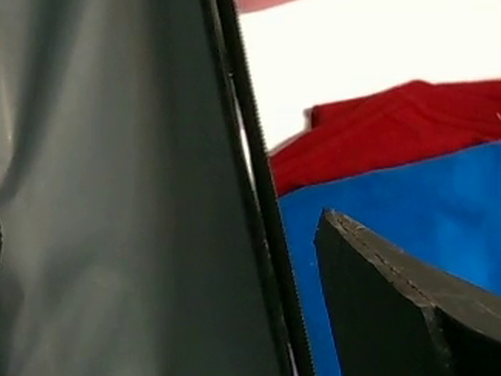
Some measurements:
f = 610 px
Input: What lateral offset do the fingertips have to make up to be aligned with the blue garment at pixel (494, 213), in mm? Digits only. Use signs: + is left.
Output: -199
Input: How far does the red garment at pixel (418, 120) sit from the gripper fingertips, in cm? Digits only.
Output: 27.2
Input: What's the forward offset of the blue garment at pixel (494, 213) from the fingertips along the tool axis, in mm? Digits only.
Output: 124
